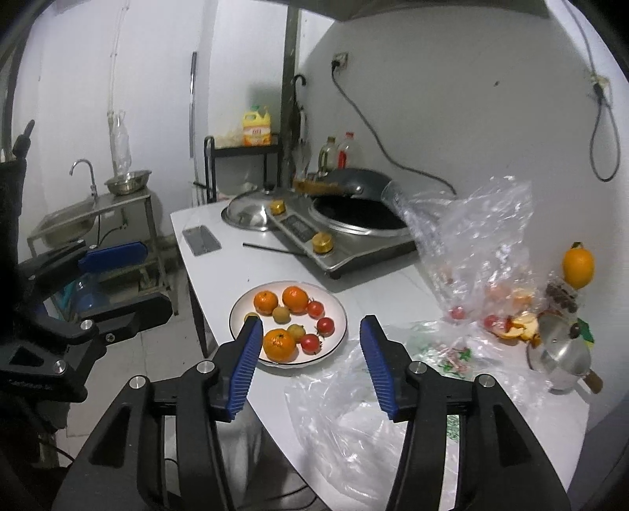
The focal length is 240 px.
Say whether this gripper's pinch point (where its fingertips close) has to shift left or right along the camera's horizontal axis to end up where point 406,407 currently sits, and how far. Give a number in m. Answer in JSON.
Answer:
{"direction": "right", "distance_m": 0.028}

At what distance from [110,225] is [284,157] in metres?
1.286

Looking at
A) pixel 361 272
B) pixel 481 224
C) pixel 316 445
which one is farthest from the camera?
pixel 361 272

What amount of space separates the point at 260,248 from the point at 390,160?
0.553 m

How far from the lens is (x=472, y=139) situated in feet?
1.715

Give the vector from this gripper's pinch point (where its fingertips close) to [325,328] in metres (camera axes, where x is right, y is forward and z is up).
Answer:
(0.021, 0.220, -0.068)

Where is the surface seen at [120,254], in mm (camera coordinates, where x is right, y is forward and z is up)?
(-148, 146, 3)

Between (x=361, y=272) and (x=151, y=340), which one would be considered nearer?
(x=361, y=272)

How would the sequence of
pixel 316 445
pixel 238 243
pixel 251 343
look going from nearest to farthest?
pixel 251 343, pixel 316 445, pixel 238 243

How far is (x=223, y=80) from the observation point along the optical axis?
95.2 cm

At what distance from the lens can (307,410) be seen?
0.832 ft

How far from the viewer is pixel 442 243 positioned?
40.9 centimetres

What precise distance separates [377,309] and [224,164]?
118.4 cm

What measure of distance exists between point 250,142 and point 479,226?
107.6 cm

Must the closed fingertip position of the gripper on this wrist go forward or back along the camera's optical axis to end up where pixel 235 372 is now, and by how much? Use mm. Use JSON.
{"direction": "back", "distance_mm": 55}

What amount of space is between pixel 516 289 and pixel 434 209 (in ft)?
0.942

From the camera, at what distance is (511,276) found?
1.086 ft

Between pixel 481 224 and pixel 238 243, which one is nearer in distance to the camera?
pixel 481 224

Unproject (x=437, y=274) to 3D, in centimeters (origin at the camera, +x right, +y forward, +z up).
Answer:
(26.6, 45.9, -3.5)

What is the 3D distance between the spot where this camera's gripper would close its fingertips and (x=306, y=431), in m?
0.192

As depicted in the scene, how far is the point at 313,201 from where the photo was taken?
2.133 ft

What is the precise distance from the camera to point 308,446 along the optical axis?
0.693 feet

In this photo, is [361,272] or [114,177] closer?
[361,272]

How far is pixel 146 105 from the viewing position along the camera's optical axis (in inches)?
40.98

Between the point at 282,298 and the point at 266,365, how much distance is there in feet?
0.383

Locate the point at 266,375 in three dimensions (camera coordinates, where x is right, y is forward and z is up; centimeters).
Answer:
(-6.0, 29.6, -16.0)

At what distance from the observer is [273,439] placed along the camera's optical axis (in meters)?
0.218
